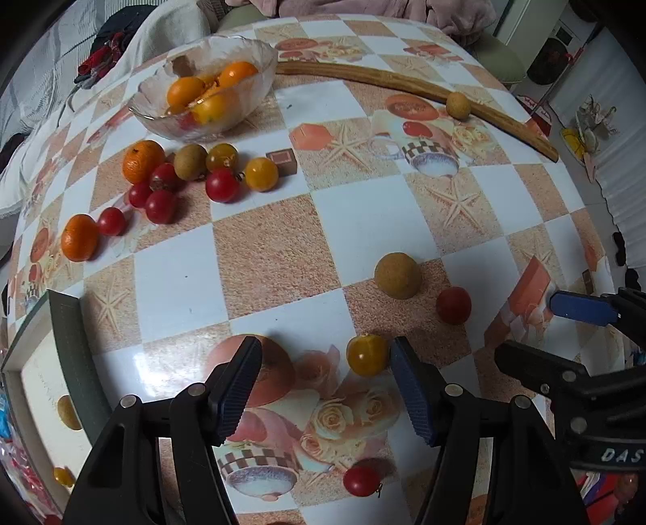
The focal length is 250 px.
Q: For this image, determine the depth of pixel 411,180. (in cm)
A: about 15.6 centimetres
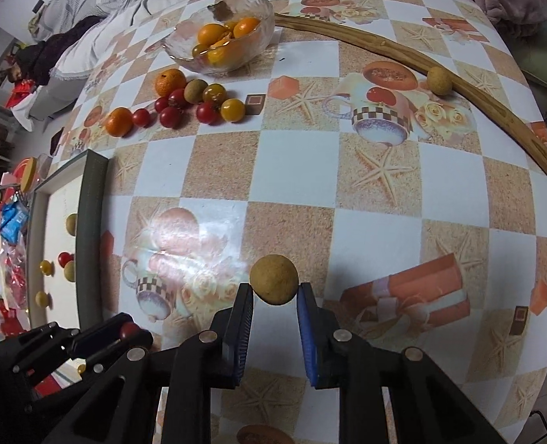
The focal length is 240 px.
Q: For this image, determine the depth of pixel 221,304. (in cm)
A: about 17.3 centimetres
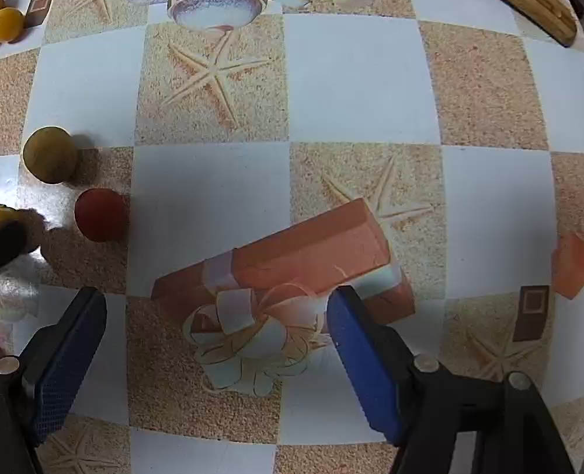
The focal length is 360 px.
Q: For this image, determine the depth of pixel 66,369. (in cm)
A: about 7.6 centimetres
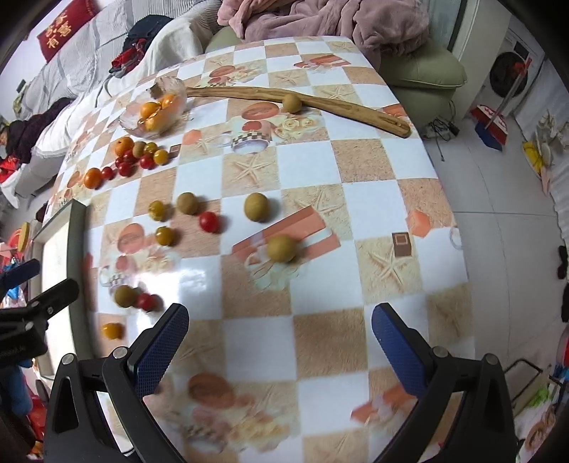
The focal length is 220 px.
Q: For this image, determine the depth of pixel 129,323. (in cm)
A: about 20.2 centimetres
